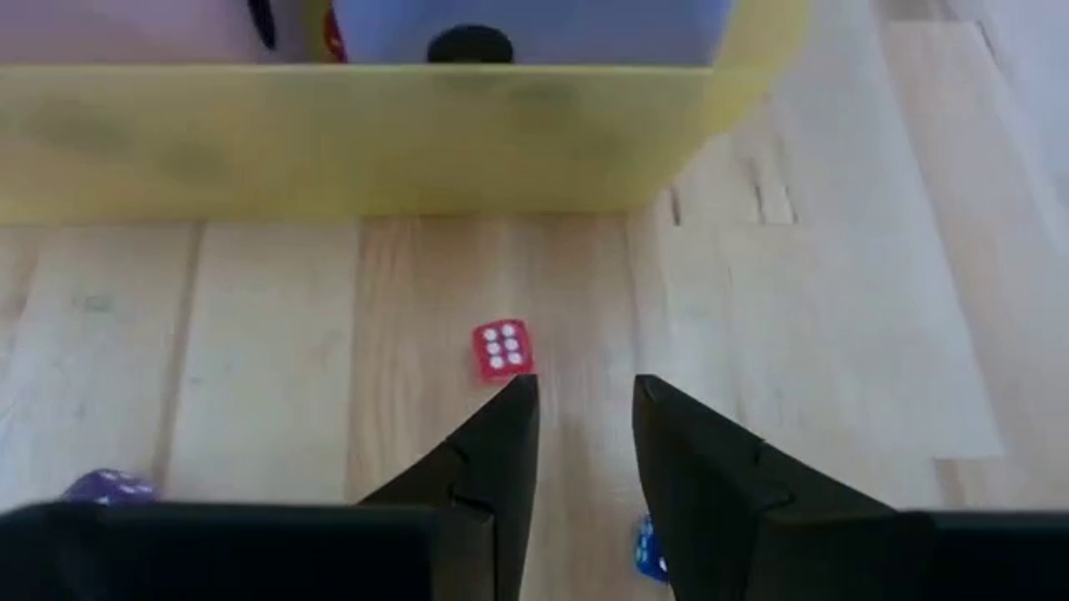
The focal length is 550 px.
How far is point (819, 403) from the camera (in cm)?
14.7
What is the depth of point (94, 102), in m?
0.098
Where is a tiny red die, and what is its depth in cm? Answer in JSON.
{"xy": [503, 349], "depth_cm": 13.5}
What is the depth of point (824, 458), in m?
0.143
